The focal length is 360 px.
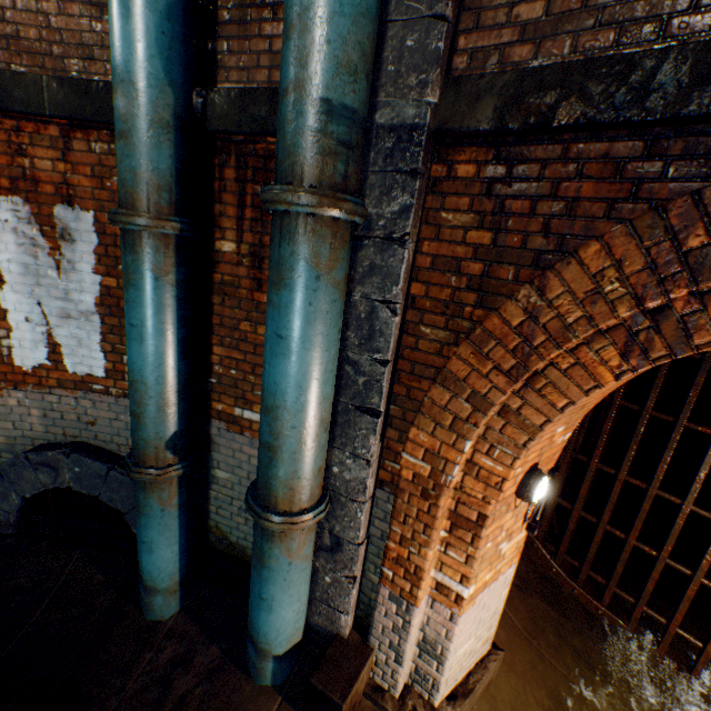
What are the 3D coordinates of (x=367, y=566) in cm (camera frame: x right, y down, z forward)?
(10, 183, 308)

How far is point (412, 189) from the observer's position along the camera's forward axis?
2.11m

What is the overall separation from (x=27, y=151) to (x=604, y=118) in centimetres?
423

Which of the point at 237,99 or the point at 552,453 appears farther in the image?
the point at 552,453

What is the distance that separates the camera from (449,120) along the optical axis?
2025 mm

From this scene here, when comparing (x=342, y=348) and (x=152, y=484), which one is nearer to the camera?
(x=342, y=348)

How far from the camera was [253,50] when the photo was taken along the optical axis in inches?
99.5

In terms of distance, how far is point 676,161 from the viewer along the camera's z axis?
63.4 inches

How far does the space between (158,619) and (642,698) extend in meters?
5.12

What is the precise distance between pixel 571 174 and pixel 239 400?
2.95m

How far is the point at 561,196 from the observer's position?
1.89m

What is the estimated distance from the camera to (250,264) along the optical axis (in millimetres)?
2928

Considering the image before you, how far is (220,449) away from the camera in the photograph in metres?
3.50

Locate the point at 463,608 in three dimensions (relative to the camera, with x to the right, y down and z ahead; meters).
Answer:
(0.82, 1.91, 2.69)

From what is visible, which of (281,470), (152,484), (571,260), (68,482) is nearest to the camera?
(571,260)

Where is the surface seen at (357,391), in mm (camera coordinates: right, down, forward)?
(12, 260, 2561)

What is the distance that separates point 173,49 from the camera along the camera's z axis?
2244 millimetres

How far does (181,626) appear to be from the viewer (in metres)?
3.45

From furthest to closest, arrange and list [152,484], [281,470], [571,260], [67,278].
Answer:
1. [67,278]
2. [152,484]
3. [281,470]
4. [571,260]

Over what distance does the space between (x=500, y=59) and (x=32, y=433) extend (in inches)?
206

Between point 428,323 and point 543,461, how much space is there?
140cm

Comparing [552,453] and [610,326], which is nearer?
[610,326]

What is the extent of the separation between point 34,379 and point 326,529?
331 cm
